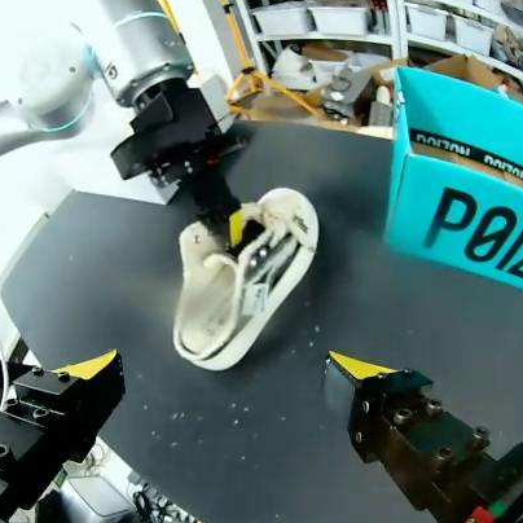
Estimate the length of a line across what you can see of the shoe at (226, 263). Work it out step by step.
Real span ≈ 13.8 cm
Endpoints: (184, 232), (280, 304)
Apparent span = √((280 − 184)² + (304 − 232)²) = 120 px
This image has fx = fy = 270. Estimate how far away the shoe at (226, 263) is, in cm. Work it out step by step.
Distance from the camera = focal length × real span / apparent span = 270 × 13.8 / 120 = 31.1 cm
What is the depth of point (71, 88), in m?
0.209
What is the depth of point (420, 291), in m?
0.274
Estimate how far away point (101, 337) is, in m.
0.383
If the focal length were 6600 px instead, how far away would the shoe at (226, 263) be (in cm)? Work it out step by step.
Distance from the camera = focal length × real span / apparent span = 6600 × 13.8 / 120 = 759.0 cm
